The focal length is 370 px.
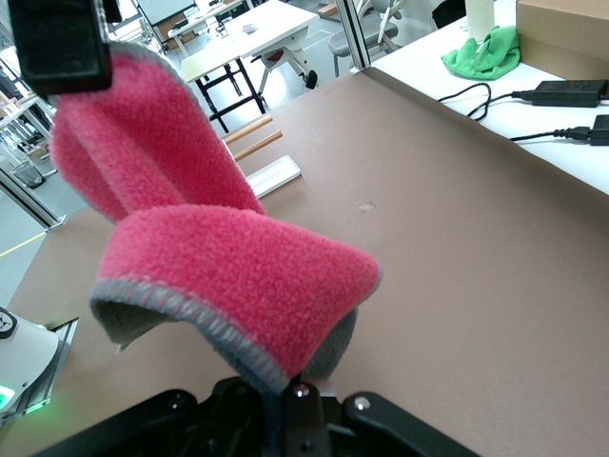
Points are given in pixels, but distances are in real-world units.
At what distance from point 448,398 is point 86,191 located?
0.399m

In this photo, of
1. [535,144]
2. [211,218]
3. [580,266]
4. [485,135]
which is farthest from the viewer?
[485,135]

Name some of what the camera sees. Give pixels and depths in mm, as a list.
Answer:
- cloth (229, 271): 109 mm

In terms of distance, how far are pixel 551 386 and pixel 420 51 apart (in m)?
1.010

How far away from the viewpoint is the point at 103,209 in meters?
0.140

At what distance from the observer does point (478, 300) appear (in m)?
0.463

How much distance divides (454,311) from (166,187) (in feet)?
1.396

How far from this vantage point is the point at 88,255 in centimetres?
95.1

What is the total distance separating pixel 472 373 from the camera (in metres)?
0.403

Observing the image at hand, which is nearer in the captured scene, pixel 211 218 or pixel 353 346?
pixel 211 218

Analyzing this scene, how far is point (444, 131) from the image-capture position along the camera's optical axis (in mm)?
753

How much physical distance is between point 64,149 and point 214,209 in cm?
6.7

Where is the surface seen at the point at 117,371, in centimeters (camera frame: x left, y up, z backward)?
(31.7, -23.7, -61.1)

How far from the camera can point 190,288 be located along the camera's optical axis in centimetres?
10.2

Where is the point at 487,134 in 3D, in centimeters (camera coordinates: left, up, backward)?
(-34.2, 18.0, -69.3)

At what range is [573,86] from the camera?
66.2 centimetres

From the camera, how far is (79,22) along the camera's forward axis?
0.131 metres

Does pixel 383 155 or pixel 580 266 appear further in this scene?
pixel 383 155
